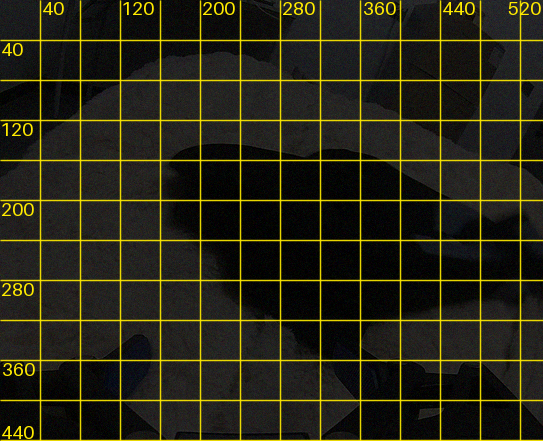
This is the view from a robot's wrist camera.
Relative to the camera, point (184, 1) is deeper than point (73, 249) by 122.0 centimeters.
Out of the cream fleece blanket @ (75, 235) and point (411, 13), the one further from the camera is point (411, 13).
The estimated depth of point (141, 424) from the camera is 5.8 centimeters.
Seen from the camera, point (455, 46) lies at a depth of 111.3 centimeters.
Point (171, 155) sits 30.1 centimeters from the camera.
